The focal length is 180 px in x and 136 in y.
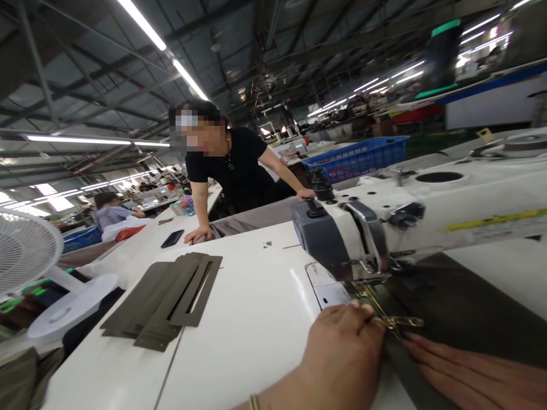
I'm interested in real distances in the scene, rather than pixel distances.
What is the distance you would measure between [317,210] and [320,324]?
0.610 feet

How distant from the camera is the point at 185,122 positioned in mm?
615

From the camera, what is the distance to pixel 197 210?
32.58 inches

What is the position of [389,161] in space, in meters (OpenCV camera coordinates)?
(0.857, -0.441, 1.515)

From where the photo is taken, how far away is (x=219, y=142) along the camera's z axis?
706 mm

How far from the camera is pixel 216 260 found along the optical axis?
0.468 m

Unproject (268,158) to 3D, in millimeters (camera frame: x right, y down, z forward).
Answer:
(-29, -288, 843)

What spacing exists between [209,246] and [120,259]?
612 millimetres

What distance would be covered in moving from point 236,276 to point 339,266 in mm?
360

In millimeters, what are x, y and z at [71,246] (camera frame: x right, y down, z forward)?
(-2615, 726, 1900)

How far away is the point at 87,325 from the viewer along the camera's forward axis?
388 millimetres

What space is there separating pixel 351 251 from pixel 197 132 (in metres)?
0.721

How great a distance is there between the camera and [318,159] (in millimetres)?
1699

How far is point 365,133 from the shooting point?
5.766 meters

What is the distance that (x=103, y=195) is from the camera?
167.1 centimetres

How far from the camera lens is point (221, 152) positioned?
28.64 inches
